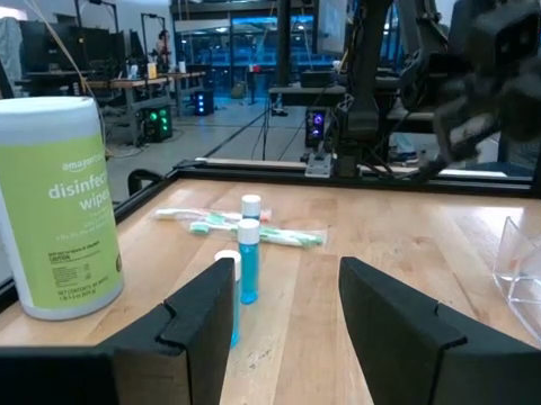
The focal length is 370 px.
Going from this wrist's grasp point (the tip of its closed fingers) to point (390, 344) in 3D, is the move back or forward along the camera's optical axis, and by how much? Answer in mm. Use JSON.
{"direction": "back", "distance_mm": 35}

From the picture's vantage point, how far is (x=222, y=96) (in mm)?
5644

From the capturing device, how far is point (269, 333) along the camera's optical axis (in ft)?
1.193

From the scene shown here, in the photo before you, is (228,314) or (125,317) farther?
(125,317)

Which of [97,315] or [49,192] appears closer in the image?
[49,192]

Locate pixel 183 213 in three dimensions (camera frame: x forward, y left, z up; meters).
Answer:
(0.642, 0.156, -0.019)

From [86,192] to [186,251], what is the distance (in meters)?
0.202

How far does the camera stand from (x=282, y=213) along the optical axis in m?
0.650

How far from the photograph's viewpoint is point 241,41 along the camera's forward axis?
17.699 feet

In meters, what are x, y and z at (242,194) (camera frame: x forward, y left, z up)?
(0.742, 0.057, 0.017)

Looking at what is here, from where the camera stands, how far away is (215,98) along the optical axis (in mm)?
5668

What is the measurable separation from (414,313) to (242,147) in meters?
4.036

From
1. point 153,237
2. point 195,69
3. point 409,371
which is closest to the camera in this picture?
point 409,371

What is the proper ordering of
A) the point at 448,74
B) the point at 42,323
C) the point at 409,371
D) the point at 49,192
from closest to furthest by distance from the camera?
the point at 409,371 < the point at 49,192 < the point at 42,323 < the point at 448,74

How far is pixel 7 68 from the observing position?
3.345 meters

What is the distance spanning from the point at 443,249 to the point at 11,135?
53.4 cm

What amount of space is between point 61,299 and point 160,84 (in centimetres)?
521.4

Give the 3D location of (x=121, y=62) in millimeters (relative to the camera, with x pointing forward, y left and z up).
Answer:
(4619, 1935, 1814)

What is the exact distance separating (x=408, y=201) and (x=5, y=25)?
413.9 cm

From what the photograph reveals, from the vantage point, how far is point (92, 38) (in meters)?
4.225

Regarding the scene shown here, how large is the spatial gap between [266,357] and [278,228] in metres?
0.273

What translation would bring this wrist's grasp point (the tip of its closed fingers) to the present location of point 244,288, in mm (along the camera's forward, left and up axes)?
(288, 34, -74)

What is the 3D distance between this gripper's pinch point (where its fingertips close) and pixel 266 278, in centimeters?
35.4

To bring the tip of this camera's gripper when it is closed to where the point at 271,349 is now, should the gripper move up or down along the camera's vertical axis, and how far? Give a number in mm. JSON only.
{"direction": "down", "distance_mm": 119}

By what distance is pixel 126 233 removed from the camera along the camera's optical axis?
1.873 feet

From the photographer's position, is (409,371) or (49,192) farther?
(49,192)

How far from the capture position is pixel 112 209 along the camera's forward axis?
0.386 m
